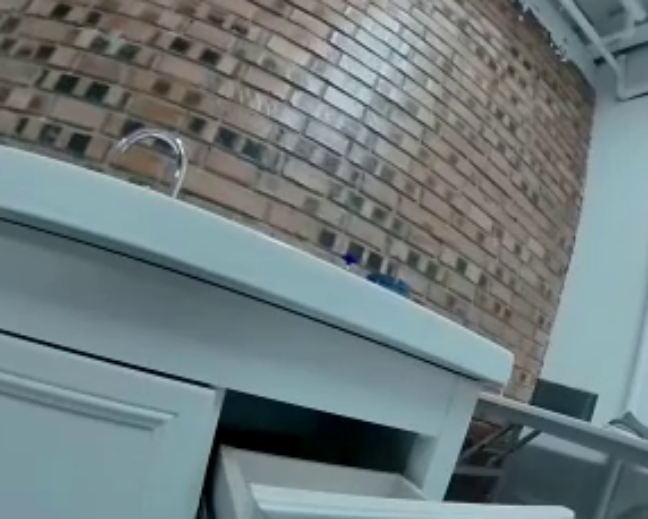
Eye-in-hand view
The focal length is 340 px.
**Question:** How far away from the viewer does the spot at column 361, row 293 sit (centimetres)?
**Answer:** 33.8 cm

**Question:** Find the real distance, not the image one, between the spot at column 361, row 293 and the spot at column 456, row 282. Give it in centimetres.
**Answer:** 78.3 cm

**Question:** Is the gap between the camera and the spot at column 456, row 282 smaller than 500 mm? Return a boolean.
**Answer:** false

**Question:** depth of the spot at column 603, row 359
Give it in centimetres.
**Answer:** 96.2 cm

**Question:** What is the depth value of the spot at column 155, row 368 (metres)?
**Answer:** 0.294 m

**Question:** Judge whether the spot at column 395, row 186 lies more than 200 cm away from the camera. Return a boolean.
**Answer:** false

